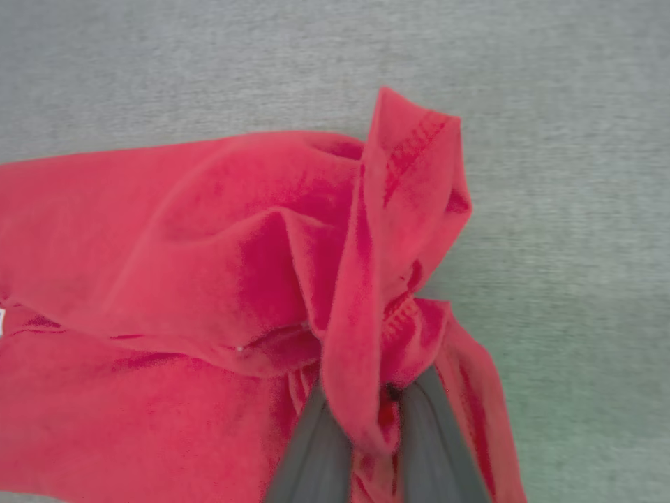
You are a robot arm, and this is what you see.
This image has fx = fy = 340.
Prompt: So is the spot at column 659, row 284 further from the camera than 200 mm, would you say?
Response: No

Prompt: So is the spot at column 91, row 355 further from the camera than 100 mm, would you say?
Response: Yes

Prompt: So is the spot at column 486, row 223 further from the camera than 300 mm, would you say?
Response: No

Prompt: So is the spot at column 35, row 463 further from the camera than 300 mm, would you say?
Response: No

Prompt: So is the spot at column 527, row 430 further from the camera than 50 mm, would you say?
Response: Yes

